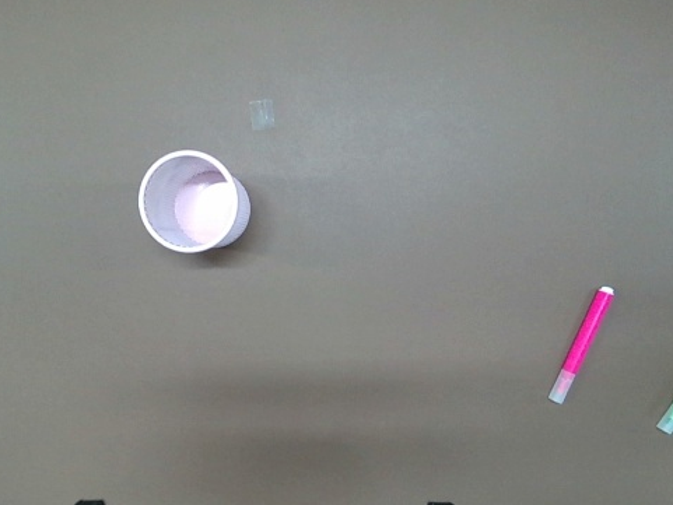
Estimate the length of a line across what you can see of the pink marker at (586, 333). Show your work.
Physical span ≈ 13.4 cm
Endpoints: (555, 402), (608, 286)
Span in pixels = sqrt((608 - 555)^2 + (402 - 286)^2) = 128 px
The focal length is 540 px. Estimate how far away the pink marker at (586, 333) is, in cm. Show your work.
Distance from the camera = focal length * physical span / span in pixels = 540 * 13.4 / 128 = 56.5 cm
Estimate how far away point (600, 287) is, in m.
0.564
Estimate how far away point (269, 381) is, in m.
0.598
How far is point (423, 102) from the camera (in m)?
0.544
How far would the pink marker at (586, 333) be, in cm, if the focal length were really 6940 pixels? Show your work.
Distance from the camera = focal length * physical span / span in pixels = 6940 * 13.4 / 128 = 726.5 cm
